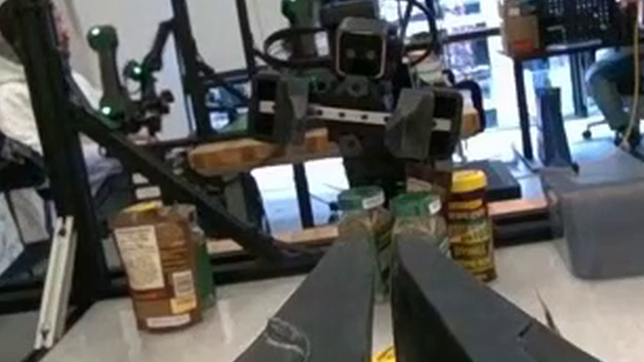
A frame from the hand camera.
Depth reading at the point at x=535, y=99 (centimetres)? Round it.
473 cm
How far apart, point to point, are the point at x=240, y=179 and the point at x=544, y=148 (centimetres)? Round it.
328 cm
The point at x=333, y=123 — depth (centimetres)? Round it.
61 cm
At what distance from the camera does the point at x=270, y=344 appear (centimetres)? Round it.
7 cm
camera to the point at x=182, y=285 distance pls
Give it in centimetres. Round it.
68 cm
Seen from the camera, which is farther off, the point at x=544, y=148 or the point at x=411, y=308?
the point at x=544, y=148
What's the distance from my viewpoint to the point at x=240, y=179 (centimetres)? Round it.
196 cm
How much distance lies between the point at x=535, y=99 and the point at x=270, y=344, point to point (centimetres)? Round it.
493 cm
